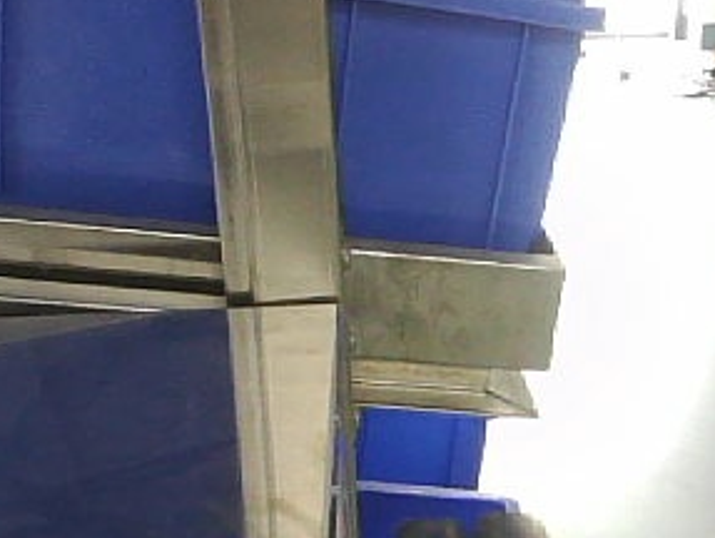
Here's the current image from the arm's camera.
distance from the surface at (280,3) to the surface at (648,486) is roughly 169.5 centimetres
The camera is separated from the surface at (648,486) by 213.6 centimetres.
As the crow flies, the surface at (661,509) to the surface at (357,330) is 147.4 centimetres.
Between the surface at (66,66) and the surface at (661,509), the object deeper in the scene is the surface at (661,509).
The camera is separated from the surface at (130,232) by 71.1 centimetres.
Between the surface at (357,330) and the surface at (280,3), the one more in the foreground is the surface at (280,3).
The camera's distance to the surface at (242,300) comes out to 67.8 centimetres.
